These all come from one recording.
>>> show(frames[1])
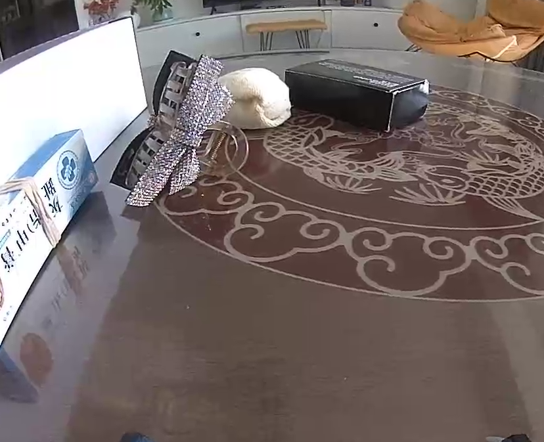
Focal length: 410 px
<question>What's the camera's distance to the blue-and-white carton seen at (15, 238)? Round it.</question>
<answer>17 centimetres</answer>
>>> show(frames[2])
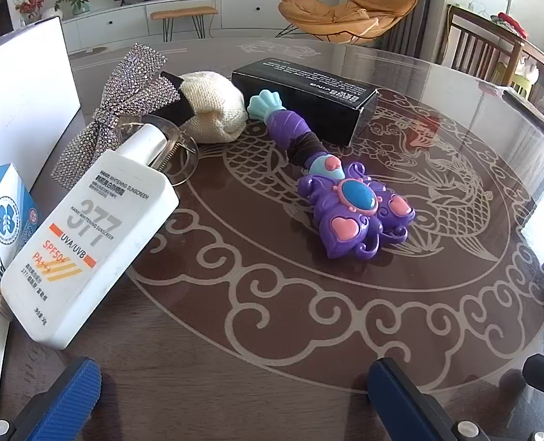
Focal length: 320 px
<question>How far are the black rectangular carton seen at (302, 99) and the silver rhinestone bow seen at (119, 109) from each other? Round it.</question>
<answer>12 centimetres</answer>
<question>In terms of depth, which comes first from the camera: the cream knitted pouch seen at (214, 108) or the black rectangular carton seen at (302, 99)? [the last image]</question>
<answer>The cream knitted pouch</answer>
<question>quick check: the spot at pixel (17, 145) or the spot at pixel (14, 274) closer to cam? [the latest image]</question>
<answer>The spot at pixel (14, 274)</answer>
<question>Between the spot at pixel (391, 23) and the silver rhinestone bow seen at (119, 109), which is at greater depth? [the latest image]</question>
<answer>The spot at pixel (391, 23)</answer>
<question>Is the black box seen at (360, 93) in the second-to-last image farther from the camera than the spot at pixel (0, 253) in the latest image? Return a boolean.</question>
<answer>True</answer>
